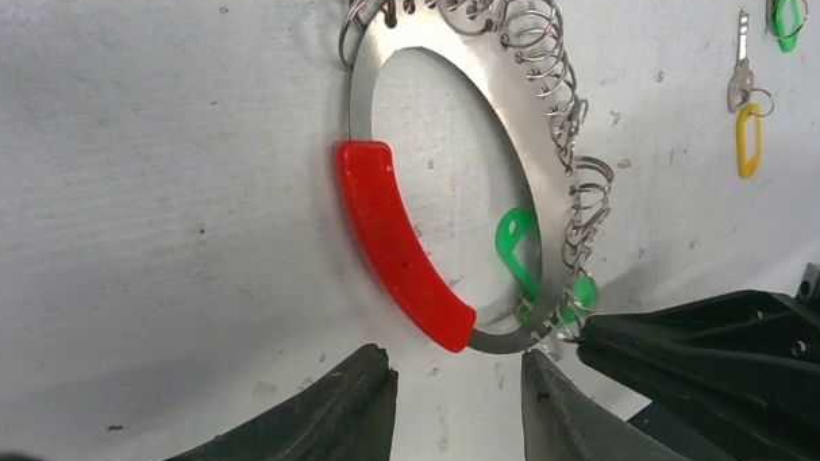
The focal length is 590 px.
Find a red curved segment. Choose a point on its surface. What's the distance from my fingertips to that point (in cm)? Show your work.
Where the fingertips would meet: pixel (453, 357), depth ≈ 14.9 cm
Red curved segment: pixel (442, 317), depth ≈ 19.8 cm
Ahead = object depth − fingertip depth = 19.8 − 14.9 = 4.9 cm
Right of the fingertips ≈ -0.5 cm
Down from the fingertips ≈ -0.8 cm
Straight-line distance = √(ahead² + right² + down²) = √(4.9² + (-0.5)² + (-0.8)²) = 5.0 cm
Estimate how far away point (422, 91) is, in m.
0.186
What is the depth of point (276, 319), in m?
0.173
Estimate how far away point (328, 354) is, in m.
0.190
